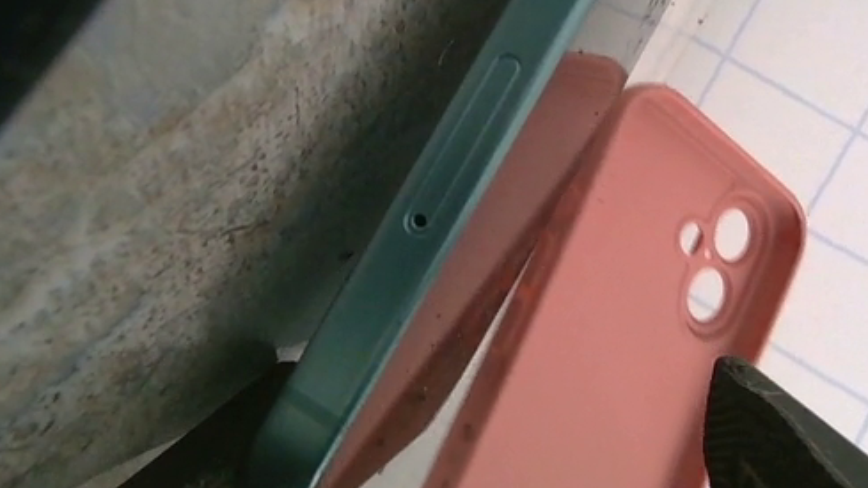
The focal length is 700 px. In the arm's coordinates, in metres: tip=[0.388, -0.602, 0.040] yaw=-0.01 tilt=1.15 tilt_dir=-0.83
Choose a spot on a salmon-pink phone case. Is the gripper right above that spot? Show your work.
Salmon-pink phone case: pixel (572, 446)
Going straight down, the gripper lands at: (345, 284)
Gap right in the picture ≈ 0.001 m
Gap up in the picture ≈ -0.061 m
Picture right, in the arm's axes = (cos(yaw), sin(yaw)) = (cos(-0.01), sin(-0.01)) = (1.000, -0.010)
Picture up, in the arm's axes = (-sin(yaw), cos(yaw)) = (0.010, 1.000)
Move = gap right × picture right + gap up × picture up = 0.001 × (1.000, -0.010) + (-0.061) × (0.010, 1.000) = (0.000, -0.061) m
Goal = tip + move = (0.388, -0.602) + (0.000, -0.061) = (0.388, -0.663) m
Length of the move = √(0.000² + (-0.061)²) = 0.061 m
Lined up (within 0.02 m)? 0.061 ≥ 0.02, so no
